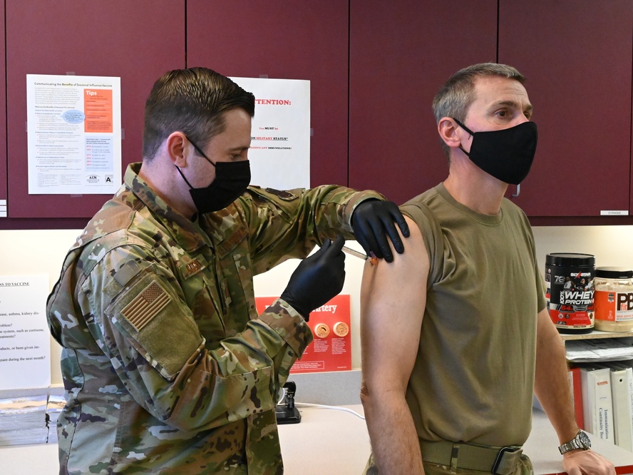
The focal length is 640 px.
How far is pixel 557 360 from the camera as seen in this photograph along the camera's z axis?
1.72 m

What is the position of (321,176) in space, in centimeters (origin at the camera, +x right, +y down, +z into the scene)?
(2, -20, 215)

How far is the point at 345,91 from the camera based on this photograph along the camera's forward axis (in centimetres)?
215

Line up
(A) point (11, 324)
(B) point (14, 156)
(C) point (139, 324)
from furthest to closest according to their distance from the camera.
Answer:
(A) point (11, 324)
(B) point (14, 156)
(C) point (139, 324)

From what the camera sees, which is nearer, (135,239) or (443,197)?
(135,239)

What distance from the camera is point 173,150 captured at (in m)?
1.24

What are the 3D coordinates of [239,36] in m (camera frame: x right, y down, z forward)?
(-0.25, -0.64, 2.05)

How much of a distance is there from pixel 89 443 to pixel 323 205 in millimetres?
743

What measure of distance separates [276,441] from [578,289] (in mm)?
1529

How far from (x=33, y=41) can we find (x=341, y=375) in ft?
5.26

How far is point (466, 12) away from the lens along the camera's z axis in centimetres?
223

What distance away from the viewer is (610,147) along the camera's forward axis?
7.87 feet

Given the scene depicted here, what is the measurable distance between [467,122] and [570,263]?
1.13 metres

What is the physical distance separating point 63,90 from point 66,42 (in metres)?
0.14

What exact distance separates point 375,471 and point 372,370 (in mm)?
266

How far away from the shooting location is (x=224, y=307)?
4.39ft

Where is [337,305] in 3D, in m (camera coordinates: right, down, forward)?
(0.08, 0.27, 2.56)

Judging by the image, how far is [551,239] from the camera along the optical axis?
278 centimetres

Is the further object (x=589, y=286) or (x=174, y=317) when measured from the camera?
(x=589, y=286)

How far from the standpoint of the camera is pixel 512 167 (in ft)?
4.94

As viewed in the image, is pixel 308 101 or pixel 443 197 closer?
pixel 443 197

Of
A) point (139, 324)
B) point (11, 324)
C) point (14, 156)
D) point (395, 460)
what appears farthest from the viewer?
point (11, 324)

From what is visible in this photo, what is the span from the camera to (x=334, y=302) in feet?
8.39
